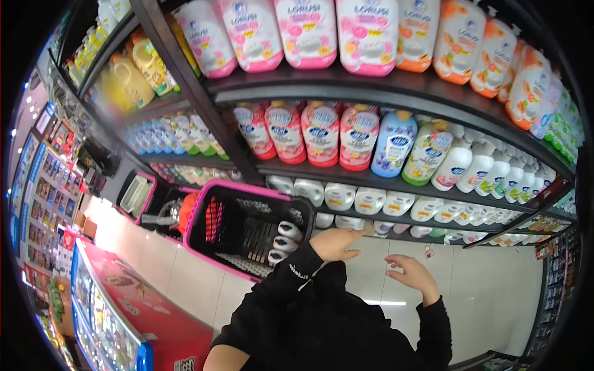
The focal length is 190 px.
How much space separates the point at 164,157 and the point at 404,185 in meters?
1.169

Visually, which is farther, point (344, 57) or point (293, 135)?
point (293, 135)

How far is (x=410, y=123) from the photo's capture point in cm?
38.5

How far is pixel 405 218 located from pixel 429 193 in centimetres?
30.4

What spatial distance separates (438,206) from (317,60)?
29.10 inches

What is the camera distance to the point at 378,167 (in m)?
0.538

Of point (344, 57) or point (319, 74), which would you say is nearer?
point (344, 57)

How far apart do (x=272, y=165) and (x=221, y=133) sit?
227 mm

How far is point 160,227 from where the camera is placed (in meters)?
1.037

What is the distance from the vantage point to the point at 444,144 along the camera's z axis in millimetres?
361

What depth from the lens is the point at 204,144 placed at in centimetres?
65.8

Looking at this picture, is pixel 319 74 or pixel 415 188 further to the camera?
pixel 415 188

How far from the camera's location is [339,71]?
0.334m

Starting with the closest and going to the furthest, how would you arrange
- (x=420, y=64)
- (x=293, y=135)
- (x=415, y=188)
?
(x=420, y=64)
(x=293, y=135)
(x=415, y=188)

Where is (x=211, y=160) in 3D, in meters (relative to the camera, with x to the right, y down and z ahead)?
(-0.374, -0.120, 0.749)

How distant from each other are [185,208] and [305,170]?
2.500ft

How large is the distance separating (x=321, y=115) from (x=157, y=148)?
0.855 meters

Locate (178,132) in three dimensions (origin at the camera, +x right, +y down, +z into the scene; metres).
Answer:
(-0.477, -0.220, 0.618)

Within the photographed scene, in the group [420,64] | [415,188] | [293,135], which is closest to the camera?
[420,64]

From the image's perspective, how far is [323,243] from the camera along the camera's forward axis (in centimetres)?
35.0

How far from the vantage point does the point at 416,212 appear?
756 millimetres

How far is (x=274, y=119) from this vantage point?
0.470 meters

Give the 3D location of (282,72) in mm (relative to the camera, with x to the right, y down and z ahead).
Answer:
(-35, -250, 356)
